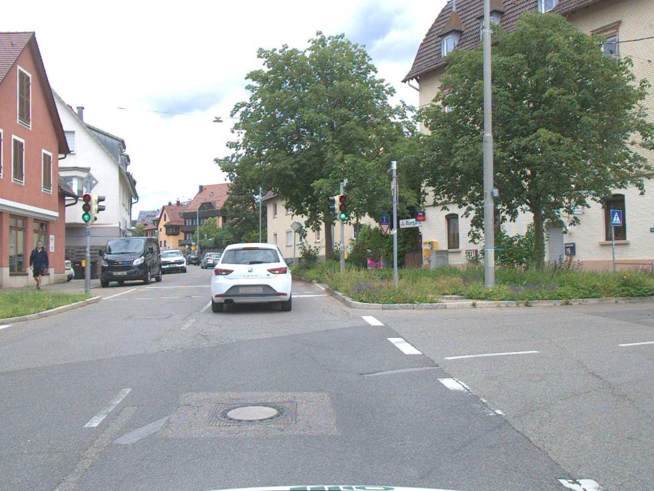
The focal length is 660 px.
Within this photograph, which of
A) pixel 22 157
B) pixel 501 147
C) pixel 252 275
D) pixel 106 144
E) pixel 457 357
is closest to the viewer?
pixel 457 357

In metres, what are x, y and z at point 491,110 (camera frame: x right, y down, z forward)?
(5.14, -4.01, 20.74)

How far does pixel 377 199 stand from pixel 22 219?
46.7ft

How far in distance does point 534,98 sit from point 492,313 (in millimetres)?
8906

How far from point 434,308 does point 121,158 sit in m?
37.1

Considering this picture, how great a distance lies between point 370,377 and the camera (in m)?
7.26

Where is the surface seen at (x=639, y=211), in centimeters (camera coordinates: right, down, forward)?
(1293, -134, 2776)

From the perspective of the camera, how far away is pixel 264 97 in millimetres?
28564

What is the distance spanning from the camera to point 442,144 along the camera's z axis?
20.5 meters

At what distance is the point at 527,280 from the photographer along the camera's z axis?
1798 centimetres

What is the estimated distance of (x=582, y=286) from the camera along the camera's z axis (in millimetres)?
16842

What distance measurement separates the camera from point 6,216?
24033mm

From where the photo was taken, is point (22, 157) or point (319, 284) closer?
point (319, 284)

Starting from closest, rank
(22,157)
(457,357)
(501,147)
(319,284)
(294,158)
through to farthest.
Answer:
(457,357) < (501,147) < (319,284) < (22,157) < (294,158)

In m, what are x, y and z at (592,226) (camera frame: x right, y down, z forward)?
(11.77, -0.79, 29.68)

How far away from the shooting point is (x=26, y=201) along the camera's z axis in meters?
25.5

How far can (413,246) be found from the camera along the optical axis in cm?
4145

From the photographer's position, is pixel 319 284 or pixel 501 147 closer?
pixel 501 147

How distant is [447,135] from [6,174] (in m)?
15.7

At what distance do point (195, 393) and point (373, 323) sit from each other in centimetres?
551

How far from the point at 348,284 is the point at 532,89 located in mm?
8417

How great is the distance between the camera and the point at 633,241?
28.0 m

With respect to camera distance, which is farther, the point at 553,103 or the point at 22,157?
the point at 22,157
